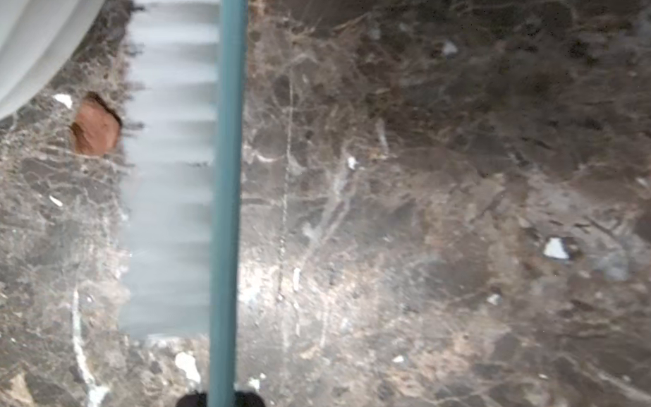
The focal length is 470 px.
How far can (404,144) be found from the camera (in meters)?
0.167

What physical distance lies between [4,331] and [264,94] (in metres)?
0.158

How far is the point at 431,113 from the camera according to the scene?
6.45 inches

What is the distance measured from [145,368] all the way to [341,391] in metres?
0.080

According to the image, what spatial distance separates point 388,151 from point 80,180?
0.118 m

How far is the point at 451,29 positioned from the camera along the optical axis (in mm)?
156

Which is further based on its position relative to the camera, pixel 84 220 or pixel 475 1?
pixel 84 220

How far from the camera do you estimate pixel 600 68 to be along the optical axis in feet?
0.521

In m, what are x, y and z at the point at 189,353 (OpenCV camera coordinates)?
(-0.057, 0.057, 0.195)

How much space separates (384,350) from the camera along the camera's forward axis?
189 millimetres

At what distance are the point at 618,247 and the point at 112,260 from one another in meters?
0.174

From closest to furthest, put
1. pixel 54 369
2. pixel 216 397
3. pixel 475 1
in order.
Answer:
pixel 216 397, pixel 475 1, pixel 54 369

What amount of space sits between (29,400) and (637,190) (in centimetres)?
24.9

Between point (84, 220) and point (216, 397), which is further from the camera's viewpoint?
point (84, 220)

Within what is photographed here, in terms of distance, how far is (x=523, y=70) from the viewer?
0.160 meters

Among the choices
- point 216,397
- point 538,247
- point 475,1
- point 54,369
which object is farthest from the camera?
point 54,369

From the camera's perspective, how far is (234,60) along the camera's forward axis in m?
0.068

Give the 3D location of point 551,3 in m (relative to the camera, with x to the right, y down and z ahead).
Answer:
(0.064, -0.056, 0.154)

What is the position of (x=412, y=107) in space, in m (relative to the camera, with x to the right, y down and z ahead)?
(0.026, -0.030, 0.164)

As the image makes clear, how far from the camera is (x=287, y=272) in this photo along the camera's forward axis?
18.3 centimetres

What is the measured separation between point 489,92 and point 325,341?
0.327ft

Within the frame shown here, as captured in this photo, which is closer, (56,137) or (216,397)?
(216,397)

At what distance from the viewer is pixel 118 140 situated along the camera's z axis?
17.0cm
